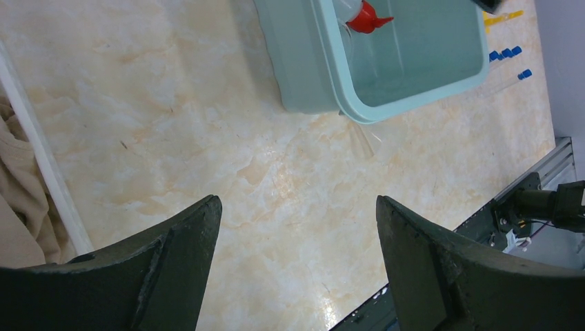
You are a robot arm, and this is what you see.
<question>Taking the point where the gripper's fingers meet when closed as the origin, give the x, y, z location of the red spout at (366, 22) in mm along the camera axes, x right, y down, z forward.</question>
<answer>89, -203, 230</answer>
